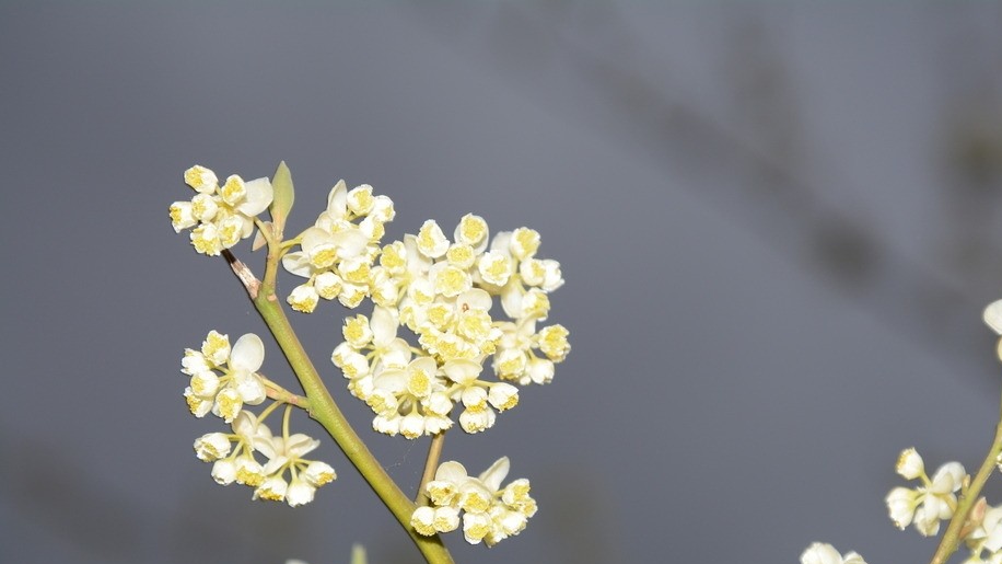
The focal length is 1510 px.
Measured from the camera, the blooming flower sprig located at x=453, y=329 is 169 millimeters away.
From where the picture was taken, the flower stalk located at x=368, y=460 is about 166 millimeters away.
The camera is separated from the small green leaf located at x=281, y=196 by 173 millimeters.
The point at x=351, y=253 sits 171 millimeters from the camera.
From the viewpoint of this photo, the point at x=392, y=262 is 171 millimeters away.
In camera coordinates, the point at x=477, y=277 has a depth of 174 millimeters.
